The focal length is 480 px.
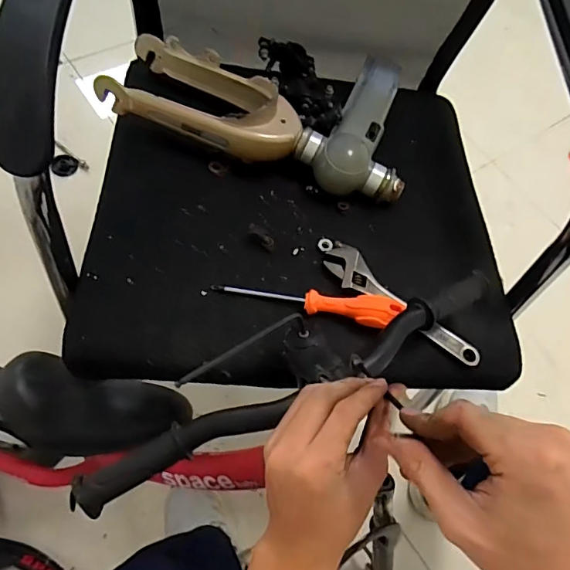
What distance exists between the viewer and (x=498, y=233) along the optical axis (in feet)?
3.77

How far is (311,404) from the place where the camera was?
30.9 centimetres

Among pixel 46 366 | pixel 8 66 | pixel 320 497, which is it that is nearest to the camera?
pixel 320 497

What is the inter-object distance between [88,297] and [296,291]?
0.708 feet

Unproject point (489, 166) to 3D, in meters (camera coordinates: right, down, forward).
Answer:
(0.551, -0.320, 1.291)

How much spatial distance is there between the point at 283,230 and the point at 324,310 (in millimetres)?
116

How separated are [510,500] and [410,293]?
0.31 m

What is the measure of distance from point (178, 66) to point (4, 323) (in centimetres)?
62.9

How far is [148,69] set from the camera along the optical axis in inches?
24.78

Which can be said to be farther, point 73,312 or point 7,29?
point 73,312

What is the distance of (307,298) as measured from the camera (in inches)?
19.40

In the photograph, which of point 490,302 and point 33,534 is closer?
point 490,302

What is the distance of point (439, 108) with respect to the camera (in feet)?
2.29

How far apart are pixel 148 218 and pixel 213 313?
0.13 metres

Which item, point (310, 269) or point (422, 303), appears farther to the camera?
point (310, 269)

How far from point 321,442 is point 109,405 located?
0.41 m

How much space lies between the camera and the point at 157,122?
21.79 inches

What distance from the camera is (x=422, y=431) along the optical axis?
27.3 centimetres

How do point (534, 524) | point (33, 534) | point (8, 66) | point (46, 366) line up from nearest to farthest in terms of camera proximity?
1. point (534, 524)
2. point (8, 66)
3. point (46, 366)
4. point (33, 534)

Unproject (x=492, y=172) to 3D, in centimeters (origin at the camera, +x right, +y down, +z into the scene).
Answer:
(55.9, -30.3, 129.2)

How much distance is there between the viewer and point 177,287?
499 mm

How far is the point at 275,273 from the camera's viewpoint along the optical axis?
0.52m

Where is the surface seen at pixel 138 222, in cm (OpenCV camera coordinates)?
(-15.9, -6.8, 52.1)
